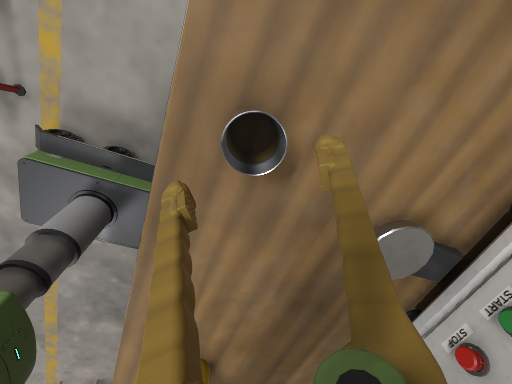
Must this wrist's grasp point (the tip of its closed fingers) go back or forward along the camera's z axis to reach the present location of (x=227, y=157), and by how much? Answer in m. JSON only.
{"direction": "forward", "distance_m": 0.050}

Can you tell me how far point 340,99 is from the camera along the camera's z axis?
257mm

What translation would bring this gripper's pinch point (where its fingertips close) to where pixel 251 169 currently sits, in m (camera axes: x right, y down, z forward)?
(-0.002, -0.009, 0.064)

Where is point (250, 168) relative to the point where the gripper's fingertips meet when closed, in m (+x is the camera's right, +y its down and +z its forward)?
(-0.003, -0.010, 0.065)

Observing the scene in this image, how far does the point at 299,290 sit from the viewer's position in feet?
1.280

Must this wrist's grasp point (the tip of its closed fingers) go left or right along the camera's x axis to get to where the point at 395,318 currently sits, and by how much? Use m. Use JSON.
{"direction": "right", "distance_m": 0.034}

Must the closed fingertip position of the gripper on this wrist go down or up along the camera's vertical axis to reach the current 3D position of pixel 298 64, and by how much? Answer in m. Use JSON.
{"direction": "up", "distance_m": 0.115}

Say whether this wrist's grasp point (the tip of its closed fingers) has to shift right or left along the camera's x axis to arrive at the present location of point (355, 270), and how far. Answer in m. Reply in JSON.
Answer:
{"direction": "right", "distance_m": 0.031}

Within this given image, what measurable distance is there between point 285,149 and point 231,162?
0.171ft

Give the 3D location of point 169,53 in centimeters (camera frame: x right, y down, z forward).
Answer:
(-36.2, -58.0, 99.7)

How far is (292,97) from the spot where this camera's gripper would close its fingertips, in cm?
12.6

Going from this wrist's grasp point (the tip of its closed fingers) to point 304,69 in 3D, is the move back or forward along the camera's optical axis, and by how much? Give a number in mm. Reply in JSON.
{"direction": "forward", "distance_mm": 69}

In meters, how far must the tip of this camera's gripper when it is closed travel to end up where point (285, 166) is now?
0.124

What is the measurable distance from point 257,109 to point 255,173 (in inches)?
2.30

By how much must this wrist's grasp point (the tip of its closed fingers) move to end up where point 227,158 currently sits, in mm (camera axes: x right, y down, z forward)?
(-24, -18, 49)

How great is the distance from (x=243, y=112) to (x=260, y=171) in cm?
5.8

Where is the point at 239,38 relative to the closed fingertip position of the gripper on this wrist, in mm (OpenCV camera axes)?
(-13, -133, 54)

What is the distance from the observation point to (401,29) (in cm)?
23.1

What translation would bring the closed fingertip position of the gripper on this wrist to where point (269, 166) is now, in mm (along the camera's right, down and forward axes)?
(16, -12, 60)

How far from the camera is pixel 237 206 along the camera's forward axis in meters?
0.312
